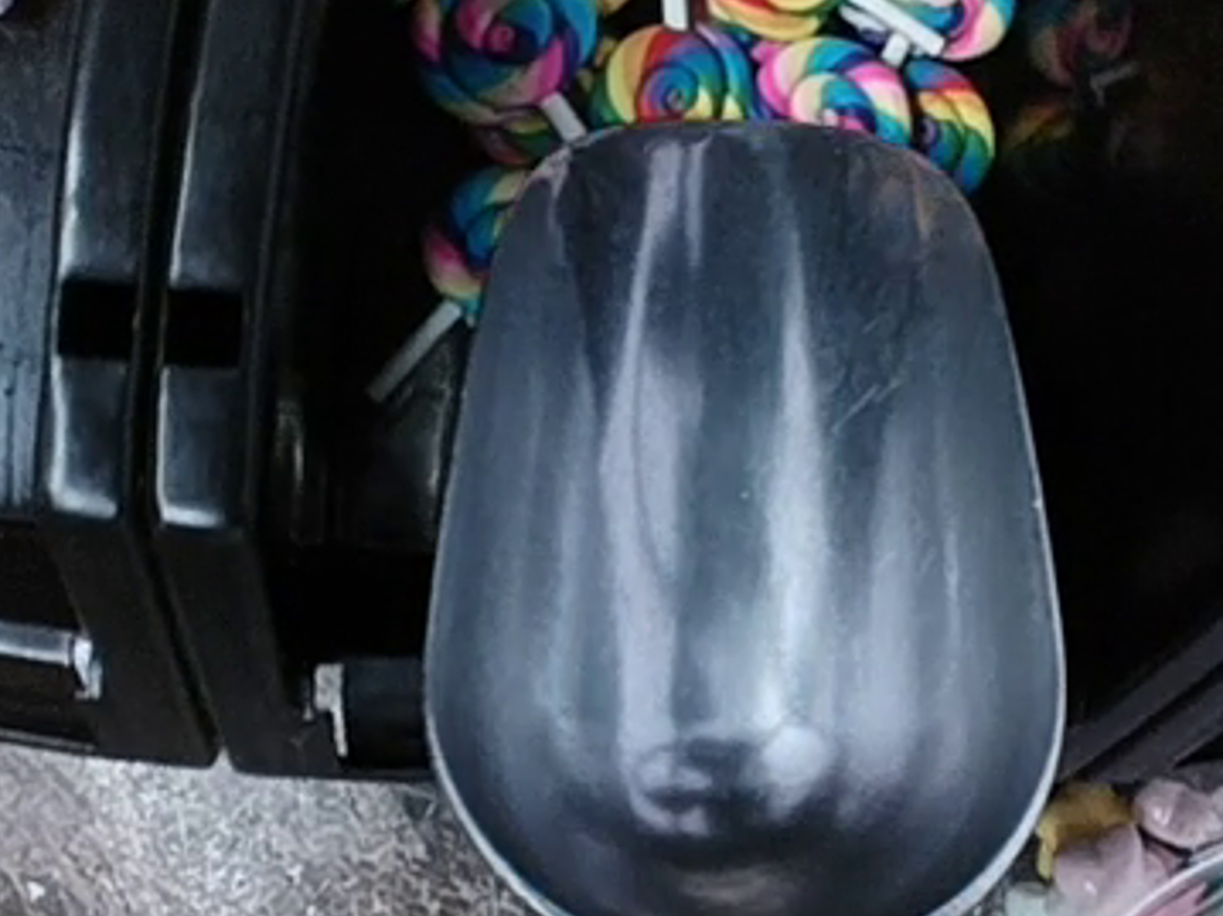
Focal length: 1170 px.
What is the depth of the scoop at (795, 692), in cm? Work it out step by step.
Actual span: about 5.7 cm
Opposite edges: (427, 692), (1061, 692)
Apparent span = 1061 - 427 = 634 px
Depth = focal length * actual span / apparent span = 1170 * 5.7 / 634 = 10.5 cm
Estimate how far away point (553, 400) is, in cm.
11.7
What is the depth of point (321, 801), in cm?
19.5
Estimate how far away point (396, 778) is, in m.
0.141
